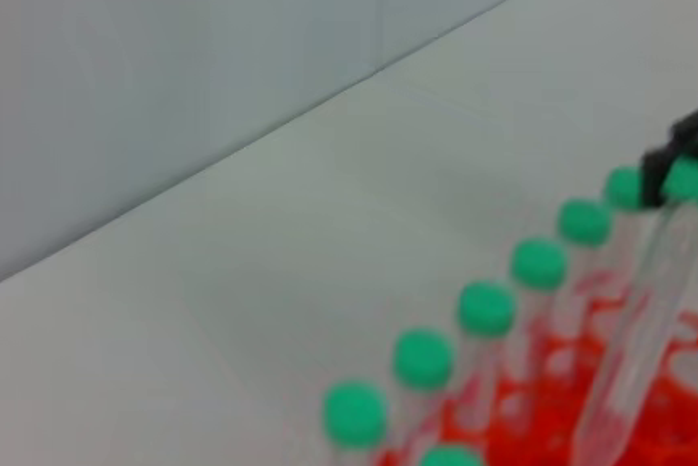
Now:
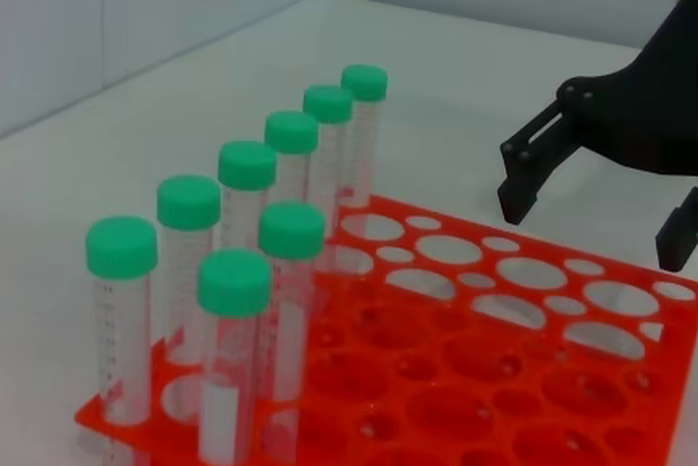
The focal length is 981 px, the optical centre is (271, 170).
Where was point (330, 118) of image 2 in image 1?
[583, 239]
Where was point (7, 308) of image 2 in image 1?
[268, 335]
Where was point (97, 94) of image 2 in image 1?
[372, 76]
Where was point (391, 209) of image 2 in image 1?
hidden
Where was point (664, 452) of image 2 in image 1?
out of view
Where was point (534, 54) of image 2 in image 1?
out of view
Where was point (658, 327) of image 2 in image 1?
out of view
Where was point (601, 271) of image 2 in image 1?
out of view
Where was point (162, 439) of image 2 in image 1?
out of view
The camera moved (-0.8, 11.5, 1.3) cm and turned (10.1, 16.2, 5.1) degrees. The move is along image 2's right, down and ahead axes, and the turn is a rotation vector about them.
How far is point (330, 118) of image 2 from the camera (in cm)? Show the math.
In image 1: (583, 239)
Lens distortion: small
Corrected for the turn = (583, 239) rotated by (-10.1, -16.2, -5.1) degrees = (312, 394)
Disparity in y = 394 - 118 = 276 px
Pixels from centre = 394 - 170 = 224 px
Depth = (focal length * move down - pixels from centre * move ahead) / disparity = (981 * 11.5 - 224 * 1.3) / 276 = (11281.5 - 291.2) / 276 = 10990.3 / 276 = 39.8 cm
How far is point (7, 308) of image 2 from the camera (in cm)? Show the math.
In image 1: (268, 335)
Lens distortion: small
Corrected for the turn = (268, 335) rotated by (-10.1, -16.2, -5.1) degrees = (0, 545)
Disparity in y = 545 - 308 = 237 px
Pixels from centre = 545 - 170 = 375 px
Depth = (focal length * move down - pixels from centre * move ahead) / disparity = (981 * 11.5 - 375 * 1.3) / 237 = (11281.5 - 487.5) / 237 = 10794 / 237 = 45.5 cm
